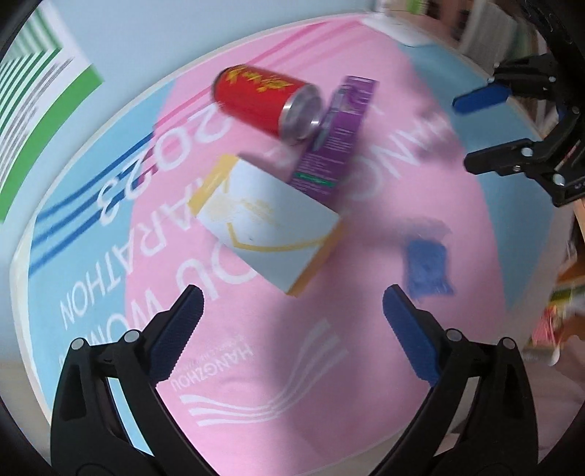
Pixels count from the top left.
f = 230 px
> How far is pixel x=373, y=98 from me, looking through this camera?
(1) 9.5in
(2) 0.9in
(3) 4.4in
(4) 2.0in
1
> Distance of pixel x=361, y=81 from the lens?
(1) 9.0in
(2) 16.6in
1
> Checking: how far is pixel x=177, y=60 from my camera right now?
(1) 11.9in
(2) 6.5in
1
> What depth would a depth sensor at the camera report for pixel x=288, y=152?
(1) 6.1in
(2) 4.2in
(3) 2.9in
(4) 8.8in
4
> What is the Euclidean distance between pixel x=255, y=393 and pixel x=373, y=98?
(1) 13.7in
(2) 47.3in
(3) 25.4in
1
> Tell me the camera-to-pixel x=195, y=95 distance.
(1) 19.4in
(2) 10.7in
2
